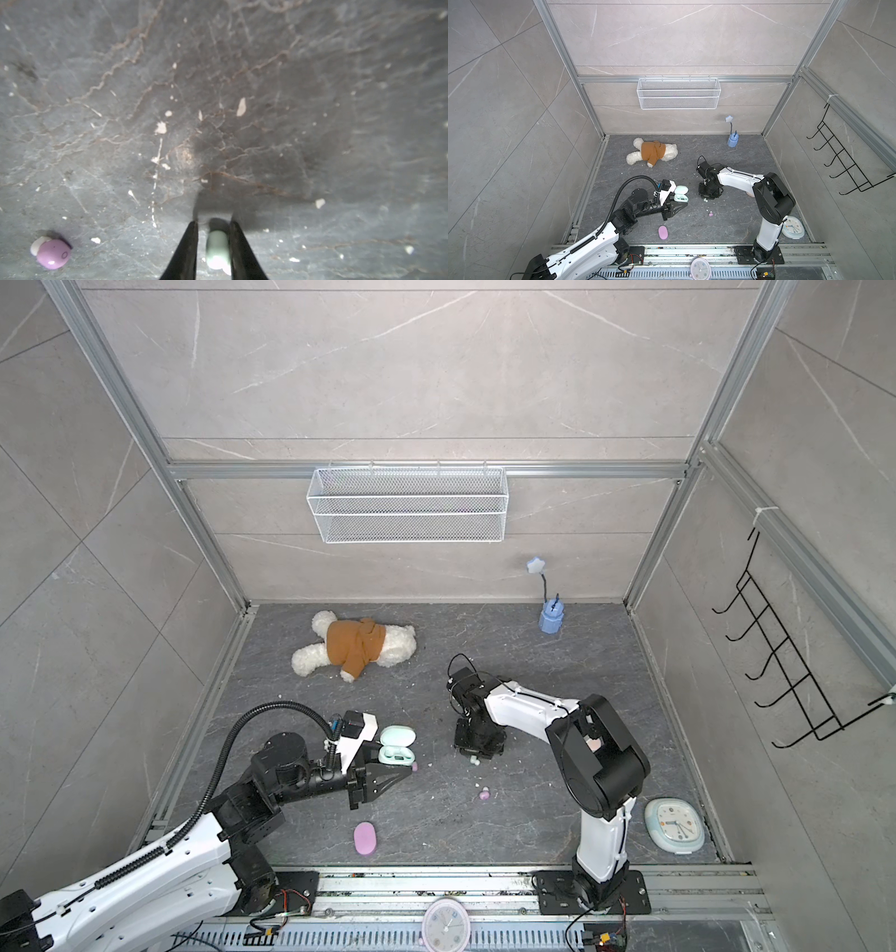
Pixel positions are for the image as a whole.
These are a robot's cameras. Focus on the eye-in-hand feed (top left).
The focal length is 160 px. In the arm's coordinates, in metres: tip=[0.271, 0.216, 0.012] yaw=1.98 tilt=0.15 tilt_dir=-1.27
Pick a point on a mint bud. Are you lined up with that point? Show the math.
Mint bud: pixel (217, 247)
Where the gripper would land: (212, 229)
Offset right in the picture ≈ 0.004 m
Offset up in the picture ≈ -0.004 m
Picture right, in the arm's axes = (cos(yaw), sin(yaw)) = (cos(1.98), sin(1.98)) = (-0.398, 0.917)
Picture up, in the arm's axes = (-sin(yaw), cos(yaw)) = (-0.917, -0.398)
Move = offset right * picture right + offset up * picture up = 0.004 * (-0.398, 0.917) + (-0.004) * (-0.917, -0.398) = (0.002, 0.005) m
New position = tip + move = (0.271, 0.216) + (0.002, 0.005) = (0.273, 0.221) m
Length of the move = sqrt(0.002^2 + 0.005^2) = 0.005 m
Lined up (within 0.02 m)? 0.005 < 0.02, so yes
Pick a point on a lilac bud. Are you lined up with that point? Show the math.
Lilac bud: pixel (53, 254)
Where the gripper would land: (212, 229)
Offset right in the picture ≈ -0.121 m
Offset up in the picture ≈ -0.037 m
Picture right, in the arm's axes = (cos(yaw), sin(yaw)) = (cos(1.98), sin(1.98)) = (-0.398, 0.917)
Picture up, in the arm's axes = (-sin(yaw), cos(yaw)) = (-0.917, -0.398)
Move = offset right * picture right + offset up * picture up = -0.121 * (-0.398, 0.917) + (-0.037) * (-0.917, -0.398) = (0.082, -0.096) m
New position = tip + move = (0.271, 0.216) + (0.082, -0.096) = (0.353, 0.120) m
Length of the move = sqrt(0.082^2 + (-0.096)^2) = 0.126 m
Lined up (within 0.02 m)? 0.126 >= 0.02, so no
